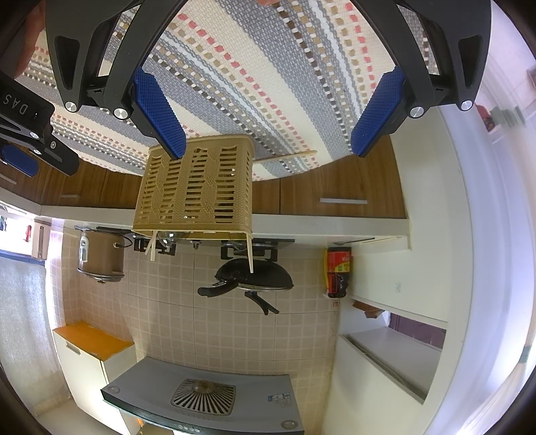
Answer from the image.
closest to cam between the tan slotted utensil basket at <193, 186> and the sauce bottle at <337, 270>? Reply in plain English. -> The tan slotted utensil basket, it seems.
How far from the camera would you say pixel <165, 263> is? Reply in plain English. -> Its depth is about 1038 mm.
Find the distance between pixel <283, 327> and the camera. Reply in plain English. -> It's about 986 mm away.
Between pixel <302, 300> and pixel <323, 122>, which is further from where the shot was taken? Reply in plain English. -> That's pixel <302, 300>.
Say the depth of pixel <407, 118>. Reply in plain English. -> Somewhere near 488 mm.
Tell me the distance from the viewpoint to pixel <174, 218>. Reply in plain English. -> 257 mm, roughly.
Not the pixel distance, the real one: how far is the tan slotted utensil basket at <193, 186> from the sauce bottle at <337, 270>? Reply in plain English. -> ~792 mm
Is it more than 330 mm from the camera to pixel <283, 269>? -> Yes
